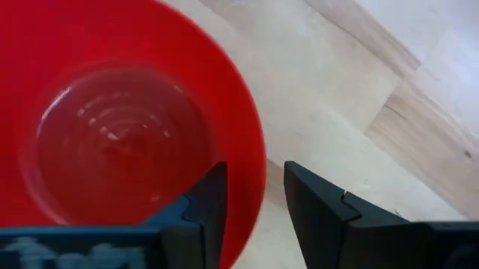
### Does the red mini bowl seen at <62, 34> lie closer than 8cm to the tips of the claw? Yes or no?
no

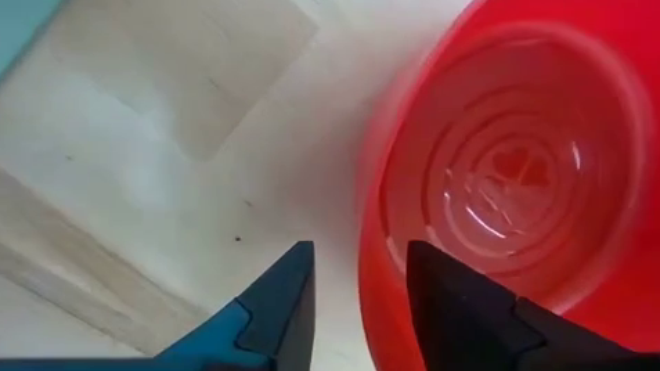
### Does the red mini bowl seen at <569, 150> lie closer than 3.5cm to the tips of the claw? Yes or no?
no

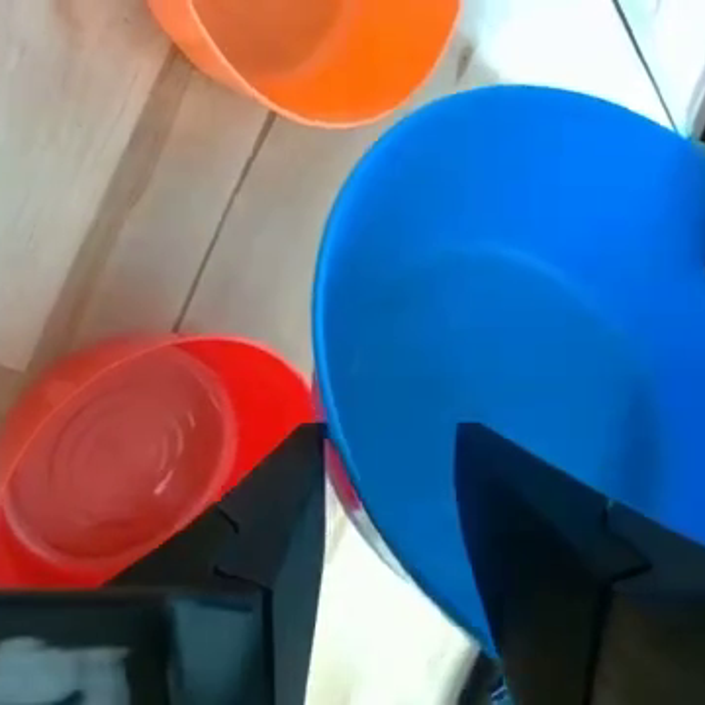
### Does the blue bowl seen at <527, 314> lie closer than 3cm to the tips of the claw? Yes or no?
no

